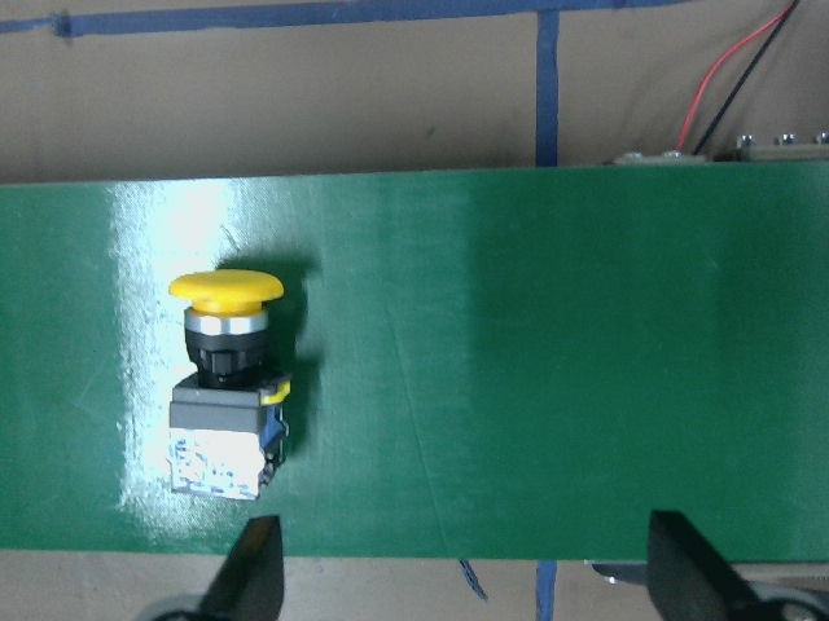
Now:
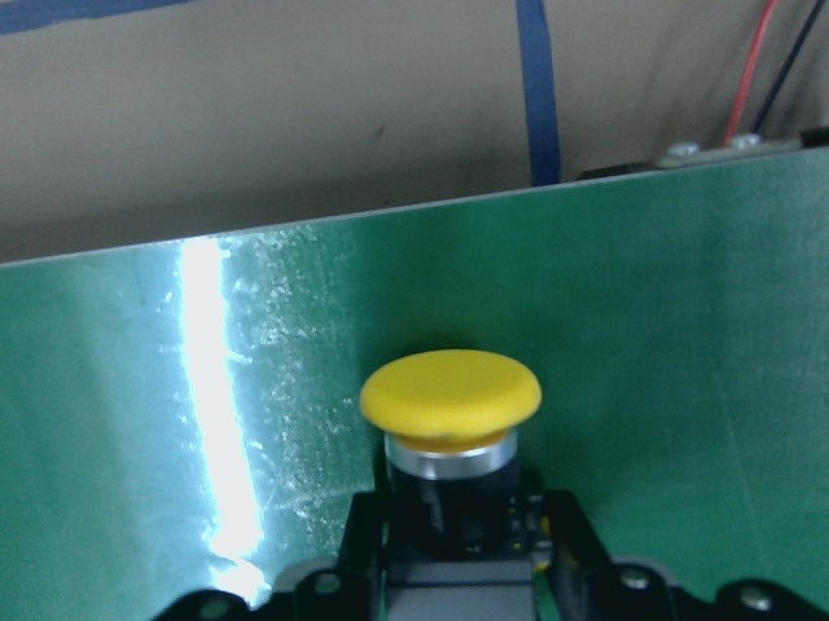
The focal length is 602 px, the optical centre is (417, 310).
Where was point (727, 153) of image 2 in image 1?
[658, 160]
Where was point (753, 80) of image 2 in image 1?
[699, 125]
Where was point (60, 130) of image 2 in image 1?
[201, 104]
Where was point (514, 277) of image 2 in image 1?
[512, 225]
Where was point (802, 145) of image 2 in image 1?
[705, 161]
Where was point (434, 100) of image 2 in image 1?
[472, 113]
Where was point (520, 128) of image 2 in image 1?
[530, 140]
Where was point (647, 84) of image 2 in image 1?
[623, 119]
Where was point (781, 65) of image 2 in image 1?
[720, 116]
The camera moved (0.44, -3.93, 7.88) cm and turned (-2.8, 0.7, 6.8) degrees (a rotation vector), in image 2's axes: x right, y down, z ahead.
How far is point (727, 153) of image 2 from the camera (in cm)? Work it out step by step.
In image 1: (658, 160)
Lens distortion: small
Without the rotation = (658, 160) rotated by (2.8, -0.7, -6.8) degrees = (632, 102)
Shift in x = 632 − 727 = -95 px
Pixels from centre = 632 − 417 = 215 px
Depth = (focal length × move right − pixels from centre × move ahead) / shift = (602 × 0.44 − 215 × 7.88) / (-95) = (264.88 − 1694.2) / (-95) = -1429.32 / (-95) = 15.0 cm
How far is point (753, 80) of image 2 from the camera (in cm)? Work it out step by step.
In image 1: (699, 125)
Lens distortion: small
Without the rotation = (699, 125) rotated by (2.8, -0.7, -6.8) degrees = (669, 61)
Shift in x = 669 − 753 = -84 px
Pixels from centre = 669 − 417 = 252 px
Depth = (focal length × move right − pixels from centre × move ahead) / shift = (602 × 0.44 − 252 × 7.88) / (-84) = (264.88 − 1985.76) / (-84) = -1720.88 / (-84) = 20.5 cm
